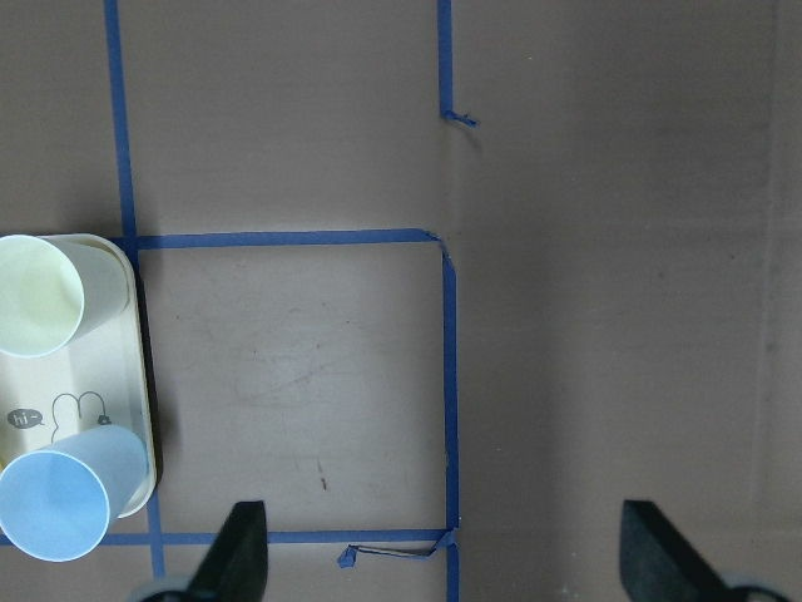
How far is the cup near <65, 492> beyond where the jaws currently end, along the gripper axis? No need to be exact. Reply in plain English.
That'd be 26 centimeters.
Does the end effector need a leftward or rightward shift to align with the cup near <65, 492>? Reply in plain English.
For the cup near <65, 492>, it's left.
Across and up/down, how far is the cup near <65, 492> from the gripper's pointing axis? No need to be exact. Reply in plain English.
Shift 27 centimeters to the left and 11 centimeters down.
